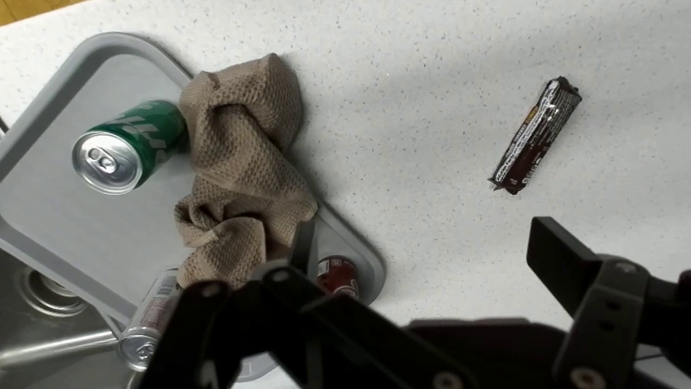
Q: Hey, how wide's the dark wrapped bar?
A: approx. 1.4 in
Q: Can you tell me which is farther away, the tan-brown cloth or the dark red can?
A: the dark red can
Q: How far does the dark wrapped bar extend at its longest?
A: approx. 4.8 in
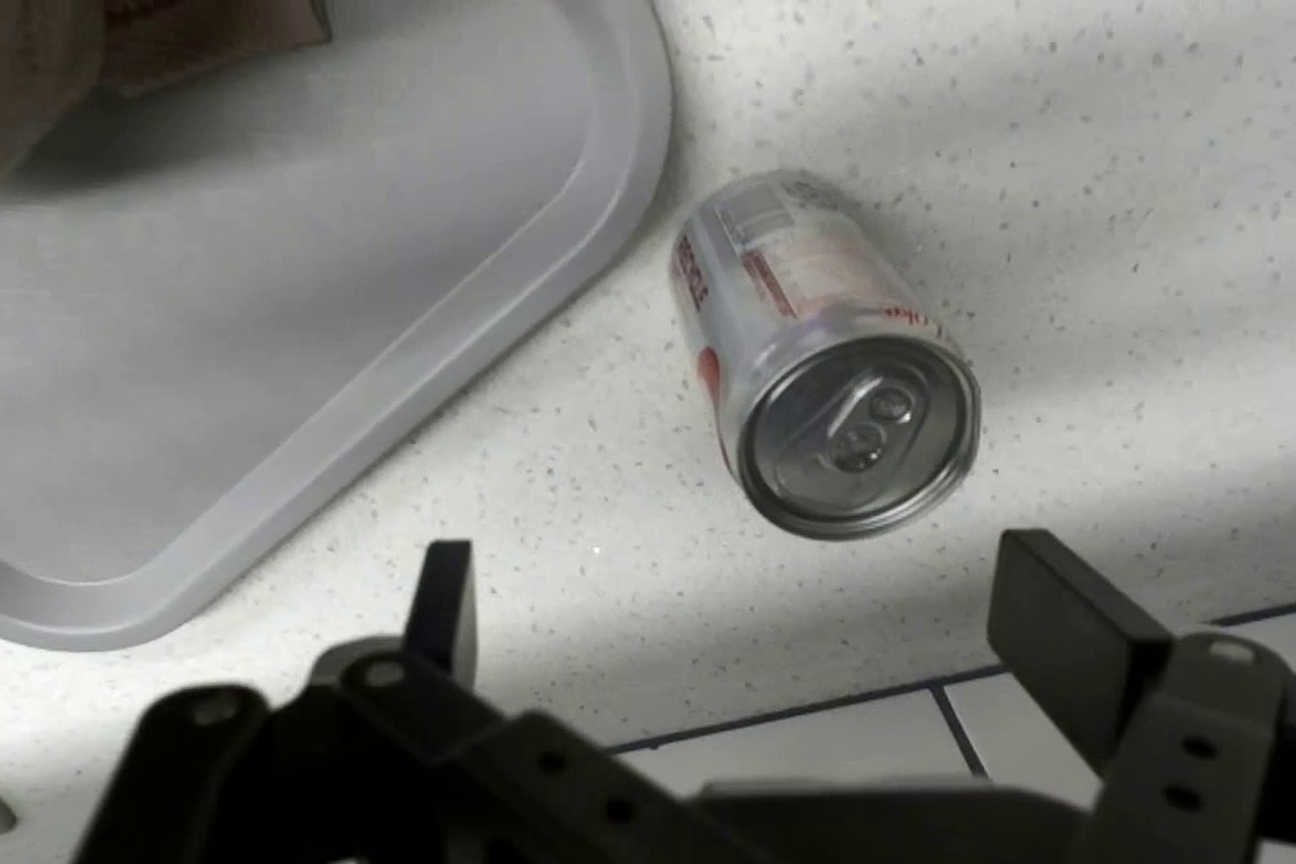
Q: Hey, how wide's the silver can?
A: approx. 2.0 in
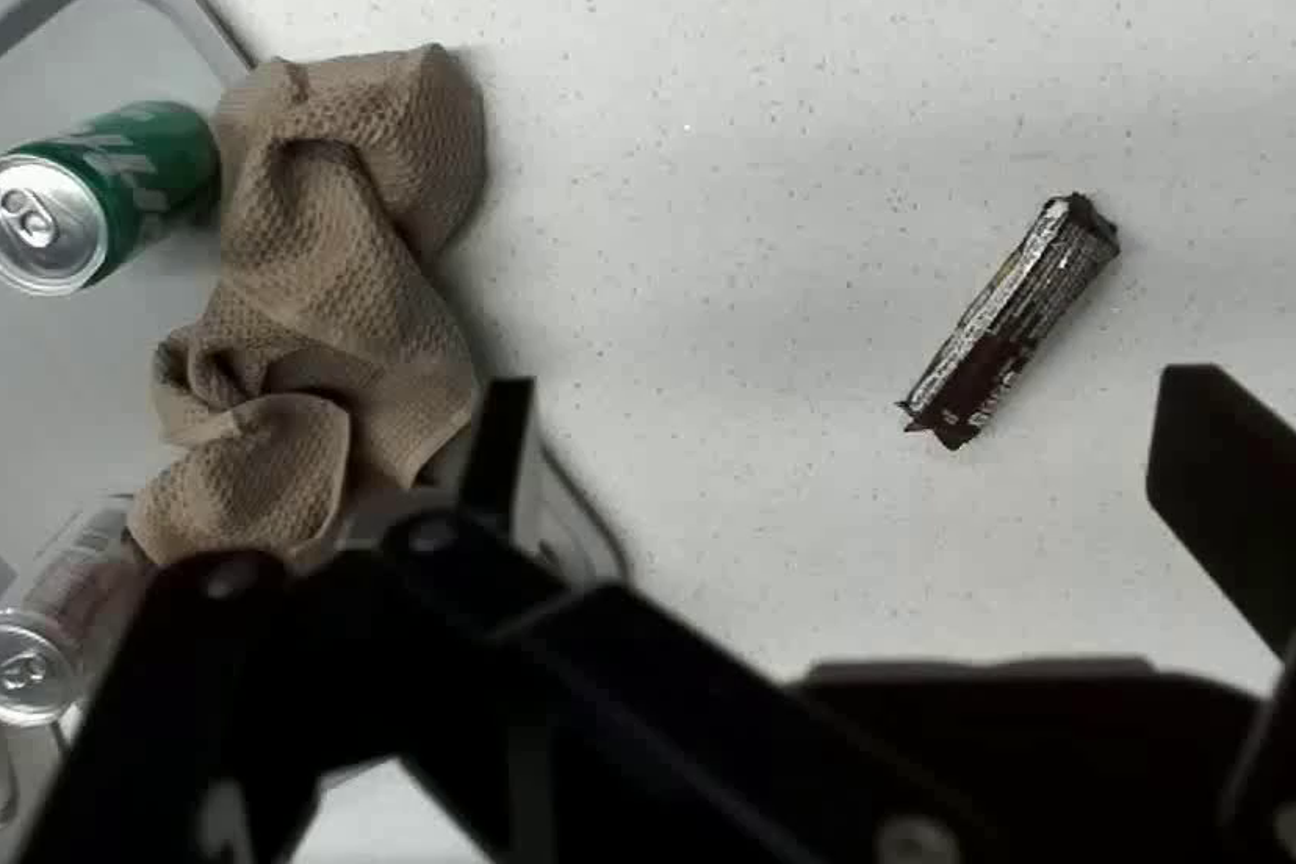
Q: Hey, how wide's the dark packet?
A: approx. 1.4 in
